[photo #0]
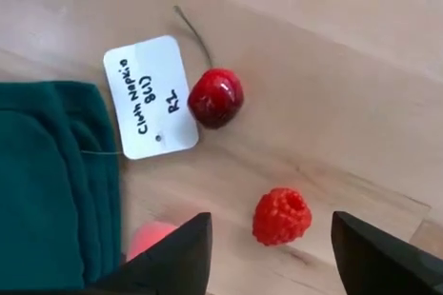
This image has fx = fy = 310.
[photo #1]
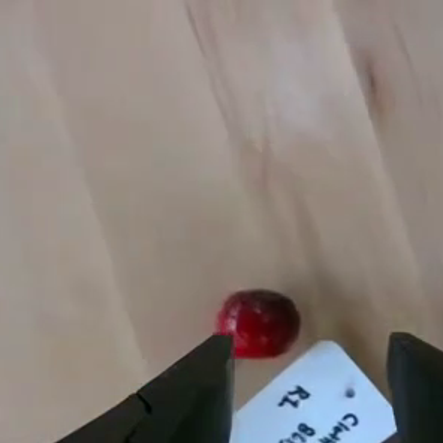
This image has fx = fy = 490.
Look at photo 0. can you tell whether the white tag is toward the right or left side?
left
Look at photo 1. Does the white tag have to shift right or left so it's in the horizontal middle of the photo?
left
